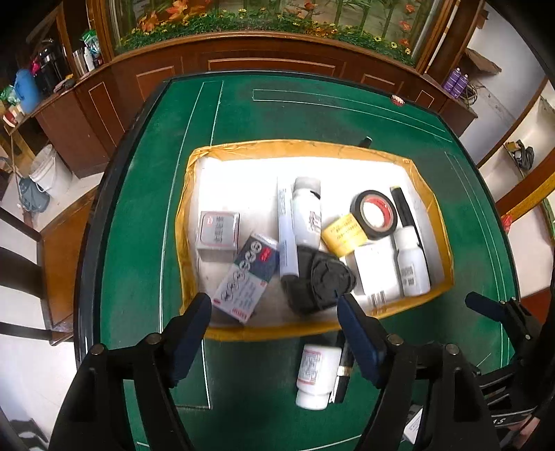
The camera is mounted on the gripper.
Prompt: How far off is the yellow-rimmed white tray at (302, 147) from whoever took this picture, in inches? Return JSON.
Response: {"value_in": 8.9}

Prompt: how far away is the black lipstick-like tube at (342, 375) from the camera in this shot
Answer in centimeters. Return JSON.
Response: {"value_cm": 16.4}

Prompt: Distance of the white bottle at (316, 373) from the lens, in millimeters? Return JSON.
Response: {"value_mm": 151}

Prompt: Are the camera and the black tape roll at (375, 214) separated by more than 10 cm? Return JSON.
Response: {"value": true}

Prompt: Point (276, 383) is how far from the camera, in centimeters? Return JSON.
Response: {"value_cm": 17.2}

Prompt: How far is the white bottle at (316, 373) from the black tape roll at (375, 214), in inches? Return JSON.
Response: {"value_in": 7.7}

